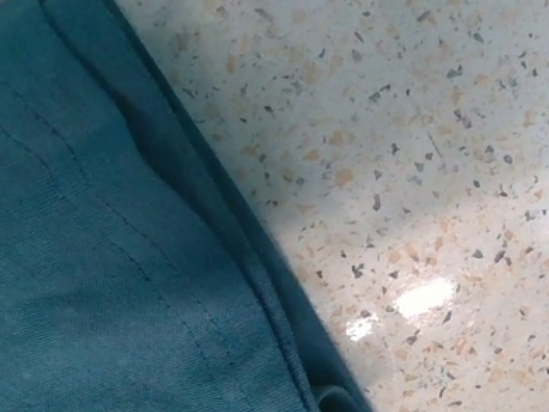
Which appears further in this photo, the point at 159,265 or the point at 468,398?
the point at 468,398

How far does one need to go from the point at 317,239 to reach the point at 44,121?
2.45 inches

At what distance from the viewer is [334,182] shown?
0.127 meters

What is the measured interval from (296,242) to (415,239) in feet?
0.095

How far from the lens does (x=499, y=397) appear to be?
0.464 ft

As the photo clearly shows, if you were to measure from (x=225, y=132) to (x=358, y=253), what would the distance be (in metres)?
0.042

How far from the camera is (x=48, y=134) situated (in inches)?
4.49

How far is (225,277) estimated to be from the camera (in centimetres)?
12.2

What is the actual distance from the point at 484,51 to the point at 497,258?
0.163 feet

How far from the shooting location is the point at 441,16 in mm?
121

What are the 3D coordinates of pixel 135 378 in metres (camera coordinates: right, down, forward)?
(-0.032, 0.040, 0.126)

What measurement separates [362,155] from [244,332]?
0.049 meters

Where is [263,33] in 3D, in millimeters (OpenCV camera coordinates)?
(-2, -36, 119)

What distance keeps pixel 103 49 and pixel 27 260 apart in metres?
0.046

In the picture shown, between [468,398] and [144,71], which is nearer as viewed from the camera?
[144,71]

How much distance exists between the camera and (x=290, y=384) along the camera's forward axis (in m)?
0.127

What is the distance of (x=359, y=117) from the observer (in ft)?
0.407

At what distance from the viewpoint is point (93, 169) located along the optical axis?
116 mm

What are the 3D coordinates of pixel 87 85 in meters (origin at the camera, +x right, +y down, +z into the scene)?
(-0.036, -0.023, 0.113)

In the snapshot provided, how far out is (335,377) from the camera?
134 mm
